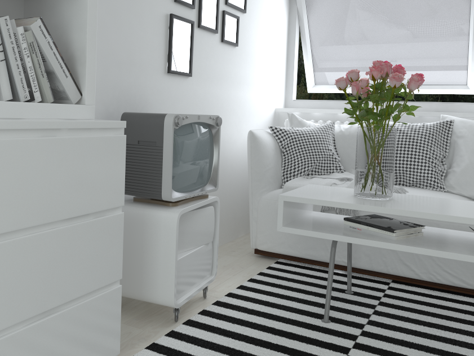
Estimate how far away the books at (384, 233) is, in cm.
215.7
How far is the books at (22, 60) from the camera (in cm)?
147.3
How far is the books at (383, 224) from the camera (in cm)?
216.1
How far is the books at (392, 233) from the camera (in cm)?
216.0
